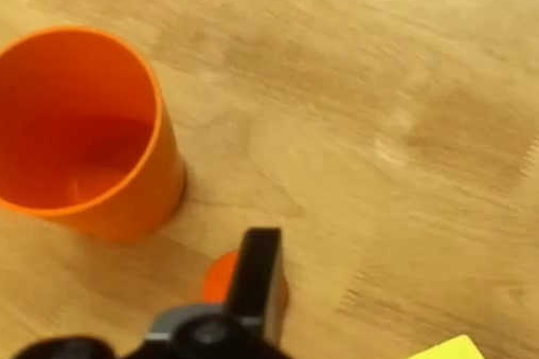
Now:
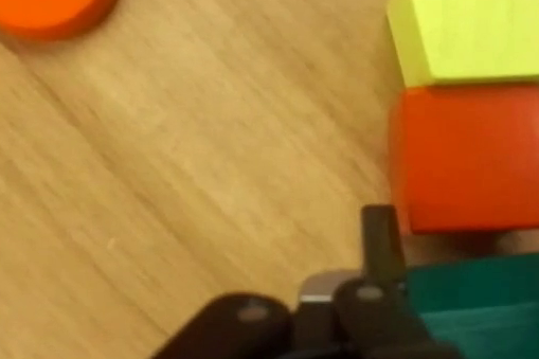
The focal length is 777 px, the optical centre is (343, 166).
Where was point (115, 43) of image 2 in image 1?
out of view
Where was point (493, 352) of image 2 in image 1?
out of view
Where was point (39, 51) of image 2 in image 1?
out of view
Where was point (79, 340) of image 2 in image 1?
out of view
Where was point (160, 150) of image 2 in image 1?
out of view
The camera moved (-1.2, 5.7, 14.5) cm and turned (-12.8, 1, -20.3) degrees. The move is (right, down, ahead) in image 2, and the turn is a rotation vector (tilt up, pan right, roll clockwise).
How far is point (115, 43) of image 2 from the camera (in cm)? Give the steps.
In image 1: out of view, so can't triangulate
Depth ≈ 19.8 cm
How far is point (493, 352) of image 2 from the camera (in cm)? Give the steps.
In image 1: out of view, so can't triangulate
Depth ≈ 15.8 cm
